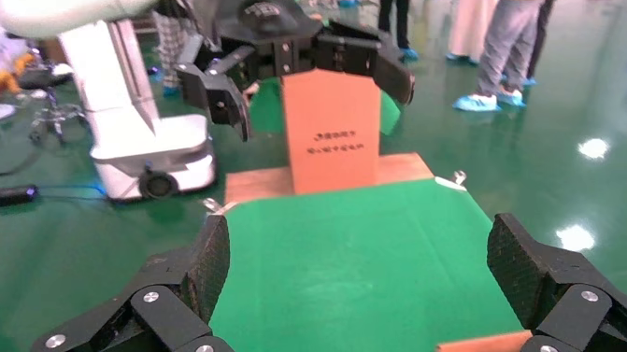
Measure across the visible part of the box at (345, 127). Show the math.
True size ≈ 37.5 cm
Opposite edges: (287, 133), (379, 125)
Apparent size = √((379 − 287)² + (133 − 125)²) = 92 px
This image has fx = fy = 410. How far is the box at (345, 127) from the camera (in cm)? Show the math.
Distance = focal length × true size ÷ apparent size = 410 × 37.5 ÷ 92 = 167.1 cm
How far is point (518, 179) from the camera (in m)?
2.177
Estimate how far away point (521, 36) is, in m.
2.679
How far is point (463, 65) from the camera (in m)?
3.692
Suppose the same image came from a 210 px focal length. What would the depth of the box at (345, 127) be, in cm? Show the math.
Distance = focal length × true size ÷ apparent size = 210 × 37.5 ÷ 92 = 85.6 cm
